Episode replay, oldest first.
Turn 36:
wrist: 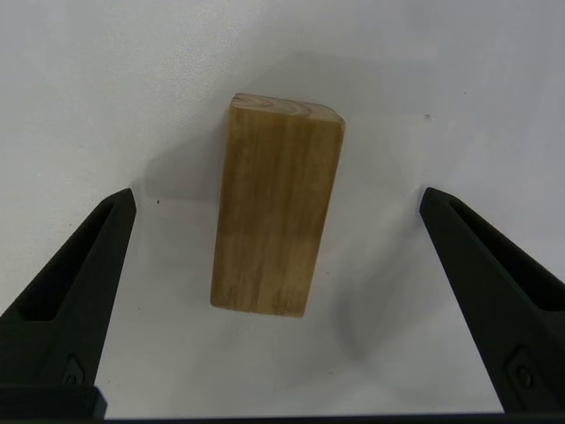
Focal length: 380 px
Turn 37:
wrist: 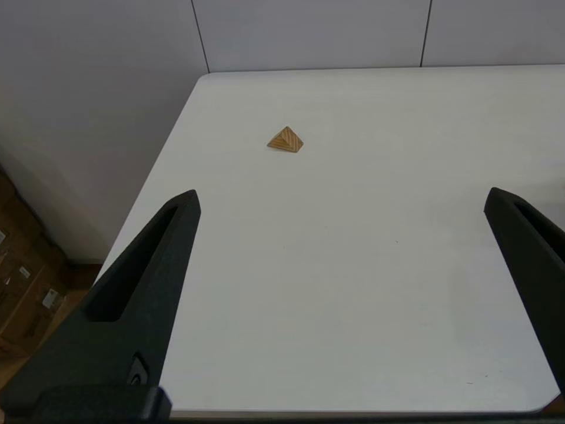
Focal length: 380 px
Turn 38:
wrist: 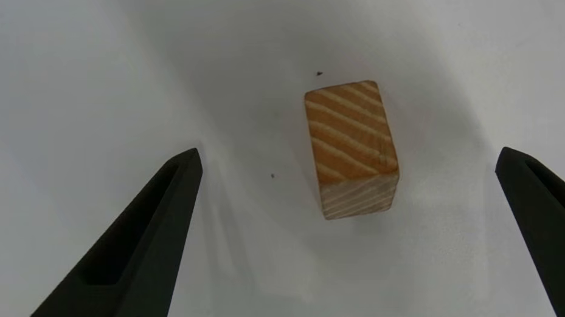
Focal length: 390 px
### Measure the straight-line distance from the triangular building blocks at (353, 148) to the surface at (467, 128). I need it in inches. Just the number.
1.9

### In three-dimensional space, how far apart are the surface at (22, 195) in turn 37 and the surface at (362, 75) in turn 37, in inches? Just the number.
37.6

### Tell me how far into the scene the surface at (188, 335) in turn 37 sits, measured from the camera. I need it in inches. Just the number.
13.8

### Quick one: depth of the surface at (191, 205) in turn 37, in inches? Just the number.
4.4

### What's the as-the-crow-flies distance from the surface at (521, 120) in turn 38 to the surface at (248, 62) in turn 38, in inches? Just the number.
3.9

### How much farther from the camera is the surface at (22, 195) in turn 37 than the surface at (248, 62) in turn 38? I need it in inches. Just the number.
37.7

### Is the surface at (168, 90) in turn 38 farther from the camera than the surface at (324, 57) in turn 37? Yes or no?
no

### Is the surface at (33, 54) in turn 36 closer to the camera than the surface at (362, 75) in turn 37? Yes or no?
yes

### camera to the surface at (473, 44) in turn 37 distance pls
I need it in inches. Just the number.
25.6

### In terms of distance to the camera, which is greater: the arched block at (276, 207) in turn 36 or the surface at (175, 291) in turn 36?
surface at (175, 291) in turn 36

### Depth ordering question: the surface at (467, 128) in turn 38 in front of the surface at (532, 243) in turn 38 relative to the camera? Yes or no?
no

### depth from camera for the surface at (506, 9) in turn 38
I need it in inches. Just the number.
4.8

